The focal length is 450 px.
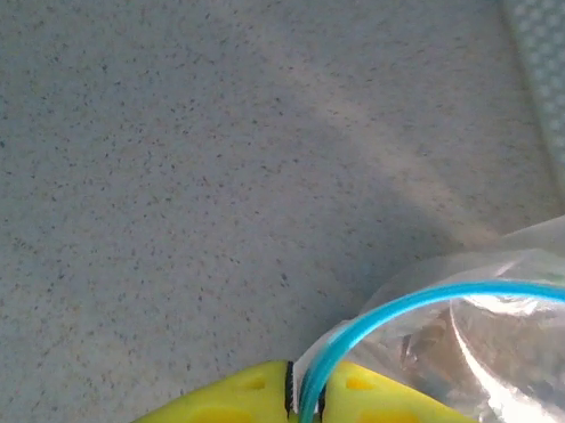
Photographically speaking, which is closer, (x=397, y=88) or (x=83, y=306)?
(x=83, y=306)

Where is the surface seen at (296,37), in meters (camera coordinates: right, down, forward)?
(0.012, -0.145, 0.372)

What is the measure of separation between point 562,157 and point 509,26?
0.127 m

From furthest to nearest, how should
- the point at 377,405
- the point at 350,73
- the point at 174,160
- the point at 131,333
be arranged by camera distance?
1. the point at 350,73
2. the point at 174,160
3. the point at 131,333
4. the point at 377,405

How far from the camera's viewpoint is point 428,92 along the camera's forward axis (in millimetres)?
373

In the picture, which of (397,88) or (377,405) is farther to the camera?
(397,88)

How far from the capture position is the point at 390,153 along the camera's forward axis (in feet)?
1.184

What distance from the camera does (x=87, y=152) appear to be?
34.2 cm

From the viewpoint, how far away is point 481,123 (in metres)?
0.372

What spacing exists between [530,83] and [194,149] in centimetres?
28.6

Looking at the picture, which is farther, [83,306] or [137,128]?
[137,128]

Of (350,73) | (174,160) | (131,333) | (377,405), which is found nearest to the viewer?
(377,405)

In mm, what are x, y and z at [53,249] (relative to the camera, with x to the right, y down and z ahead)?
(-167, 28, 328)

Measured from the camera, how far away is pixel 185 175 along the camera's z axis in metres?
0.345

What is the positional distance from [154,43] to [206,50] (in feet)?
0.134

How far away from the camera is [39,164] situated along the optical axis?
0.338m

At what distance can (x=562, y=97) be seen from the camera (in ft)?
1.107

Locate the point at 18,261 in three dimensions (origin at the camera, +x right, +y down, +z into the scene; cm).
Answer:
(-19.0, 3.6, 32.5)

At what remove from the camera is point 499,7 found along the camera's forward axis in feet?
1.288

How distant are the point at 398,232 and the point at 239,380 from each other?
0.946ft

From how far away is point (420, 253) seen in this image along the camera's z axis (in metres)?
0.348

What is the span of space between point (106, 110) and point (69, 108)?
2.8cm

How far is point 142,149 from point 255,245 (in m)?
0.114
